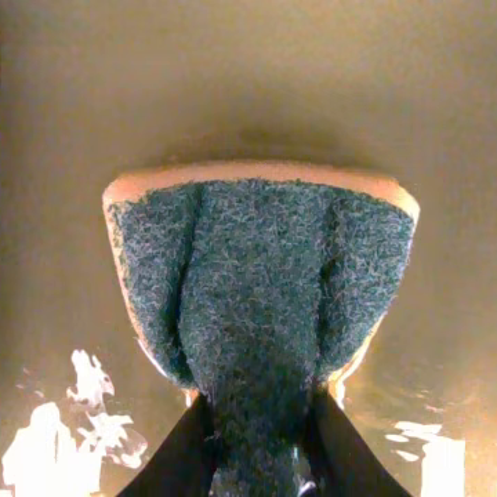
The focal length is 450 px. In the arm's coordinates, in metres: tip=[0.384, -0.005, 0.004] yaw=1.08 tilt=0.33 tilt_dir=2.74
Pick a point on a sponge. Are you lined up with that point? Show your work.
Sponge: pixel (261, 247)
Spot straight below the gripper: (262, 407)
Gap right in the image ~ 0.000 m
Gap up in the image ~ 0.036 m
Image right, in the arm's axes = (cos(yaw), sin(yaw)) = (cos(1.08), sin(1.08)) = (0.471, 0.882)
Image up, in the arm's axes = (-sin(yaw), cos(yaw)) = (-0.882, 0.471)
Move = gap right * image right + gap up * image up = 0.000 * (0.471, 0.882) + 0.036 * (-0.882, 0.471) = (-0.032, 0.017) m
New position = tip + move = (0.384, -0.005) + (-0.032, 0.017) = (0.352, 0.012) m
Length of the move = sqrt((-0.032)**2 + 0.017**2) = 0.036 m
Lined up (within 0.02 m)? 0.036 >= 0.02, so no
